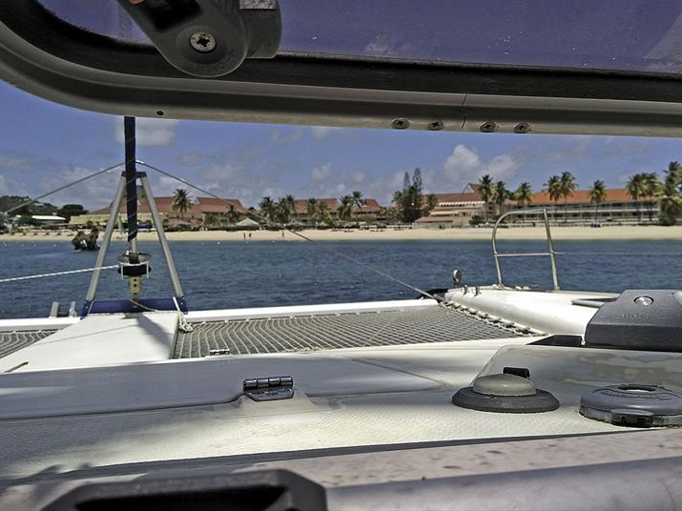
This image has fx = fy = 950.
I want to know how far the round deck cap at (639, 406) is from the camera. Round it.
Answer: ~4 feet
From the camera, how far is the surface at (567, 61)? Round it.
Answer: ~5 feet
Depth of the surface at (349, 67) minus depth of the surface at (183, 39)? Round it.
Answer: ~1 foot
how far apart the metal latch at (268, 388) and the surface at (183, 39)
Round it.
Answer: ~2 feet
Checking: how far is the black rubber seal at (506, 401) from the surface at (349, 67)? Round it.
Answer: ~2 feet
Estimate depth: the metal latch at (268, 388). Round it.
Answer: ~5 feet
Work out how far the black rubber seal at (506, 401) is from the camera's viewpoint. Round it.
Answer: ~5 feet
